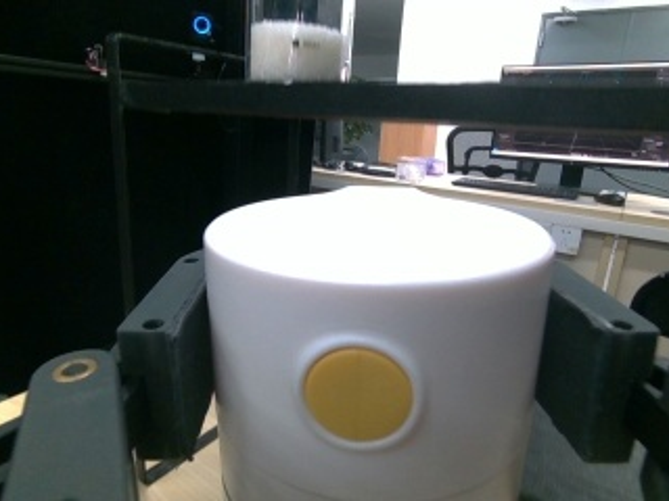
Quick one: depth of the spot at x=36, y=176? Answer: ~1205 mm
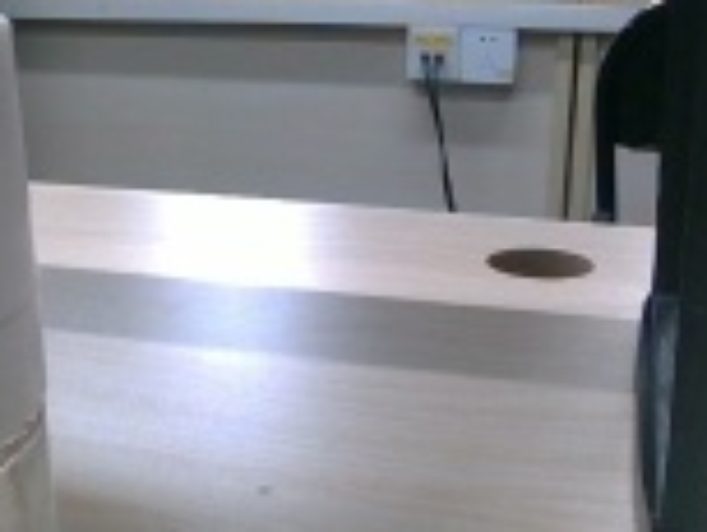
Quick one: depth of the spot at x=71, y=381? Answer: ~371 mm
